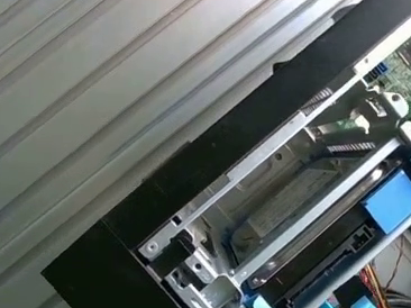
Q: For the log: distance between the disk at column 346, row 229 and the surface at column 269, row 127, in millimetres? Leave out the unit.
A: 68
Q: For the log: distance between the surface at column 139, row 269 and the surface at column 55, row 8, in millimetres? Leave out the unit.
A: 258
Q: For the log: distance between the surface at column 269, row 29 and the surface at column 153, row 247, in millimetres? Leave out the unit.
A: 239
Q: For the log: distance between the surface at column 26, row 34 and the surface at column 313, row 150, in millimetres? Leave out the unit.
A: 251
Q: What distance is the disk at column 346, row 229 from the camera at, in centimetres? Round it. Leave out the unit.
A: 22
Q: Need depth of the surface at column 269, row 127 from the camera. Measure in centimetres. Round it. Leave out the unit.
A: 19
